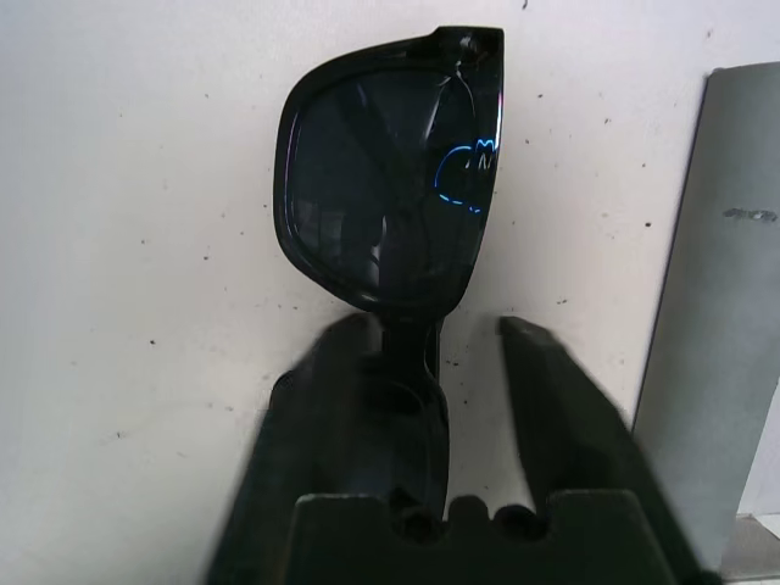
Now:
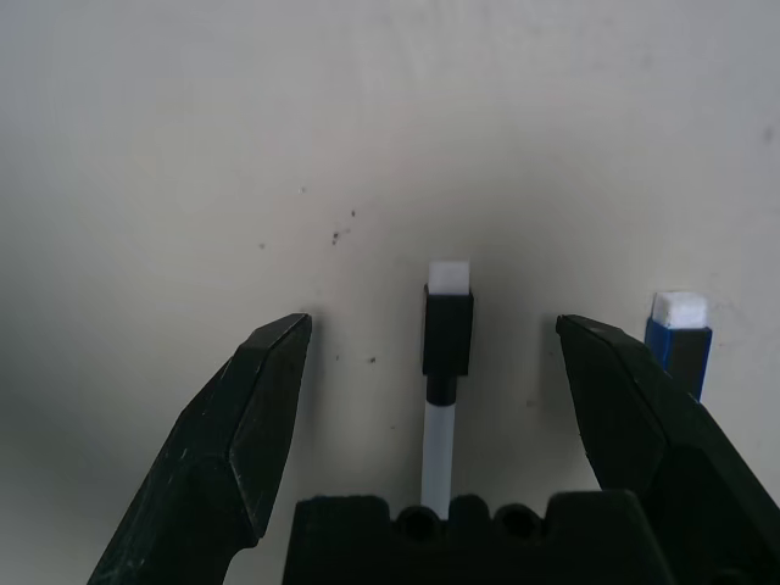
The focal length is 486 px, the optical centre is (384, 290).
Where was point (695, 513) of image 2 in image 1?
on the gripper
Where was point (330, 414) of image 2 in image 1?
out of view
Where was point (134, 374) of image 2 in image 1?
out of view
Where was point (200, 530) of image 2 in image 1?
on the gripper
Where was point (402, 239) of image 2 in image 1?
out of view
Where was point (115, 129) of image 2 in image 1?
out of view
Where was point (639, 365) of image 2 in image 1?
on the gripper
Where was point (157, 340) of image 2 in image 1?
out of view
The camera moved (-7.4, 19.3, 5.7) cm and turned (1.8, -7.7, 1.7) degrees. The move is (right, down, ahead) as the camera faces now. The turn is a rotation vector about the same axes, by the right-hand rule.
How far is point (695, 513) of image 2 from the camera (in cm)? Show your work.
Match in image 1: it moves with the camera, so can't triangulate
Estimated depth ≈ 7.4 cm
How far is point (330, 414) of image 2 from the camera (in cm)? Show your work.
Match in image 1: out of view, so can't triangulate
Estimated depth ≈ 15.8 cm
